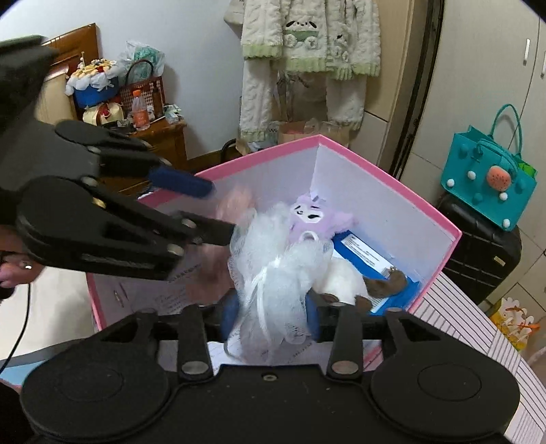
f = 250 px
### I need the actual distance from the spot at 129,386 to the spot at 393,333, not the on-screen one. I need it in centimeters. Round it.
8 cm

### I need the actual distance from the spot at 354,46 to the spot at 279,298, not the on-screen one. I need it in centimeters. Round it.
101 cm

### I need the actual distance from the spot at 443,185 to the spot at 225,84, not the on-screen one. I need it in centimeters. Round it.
122 cm

